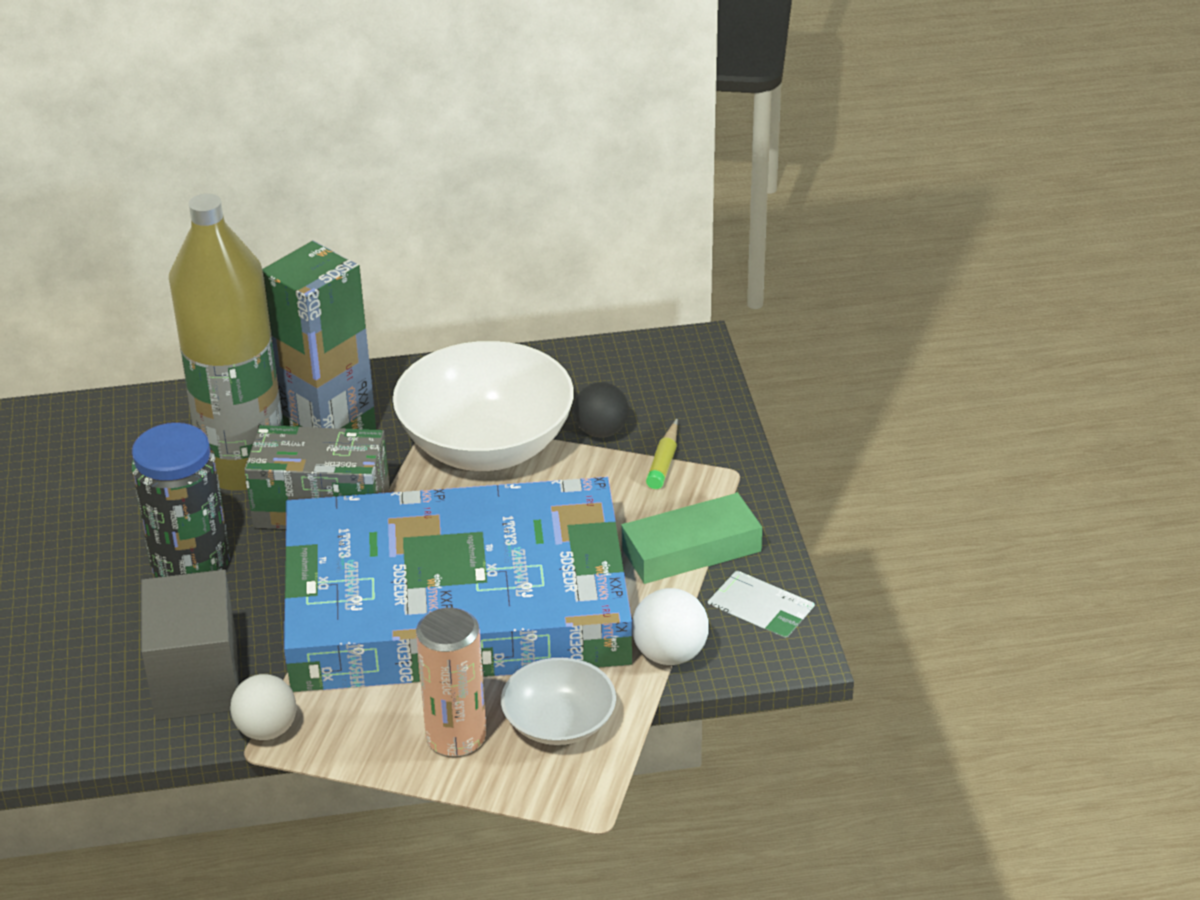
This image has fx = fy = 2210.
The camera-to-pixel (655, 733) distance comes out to 3.0 m.
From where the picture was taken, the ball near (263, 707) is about 1.9 m away.
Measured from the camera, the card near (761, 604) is 2.1 m away.
